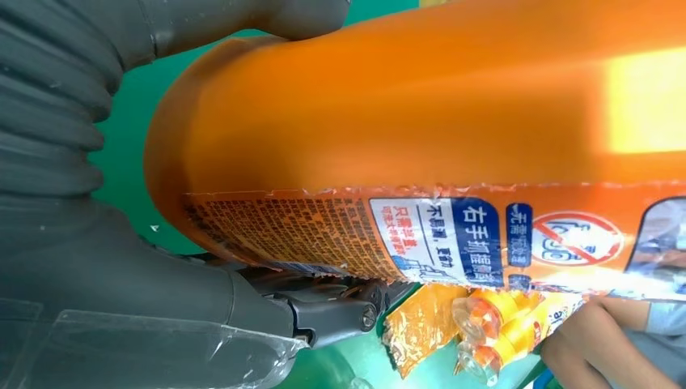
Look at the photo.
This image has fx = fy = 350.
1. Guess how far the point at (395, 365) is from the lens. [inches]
16.6 in
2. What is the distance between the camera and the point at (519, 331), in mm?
435 mm
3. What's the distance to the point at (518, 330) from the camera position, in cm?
43.3 cm
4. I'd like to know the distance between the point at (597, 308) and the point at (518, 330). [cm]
20.6 cm
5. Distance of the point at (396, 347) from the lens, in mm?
398 mm
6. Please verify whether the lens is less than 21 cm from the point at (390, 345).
No
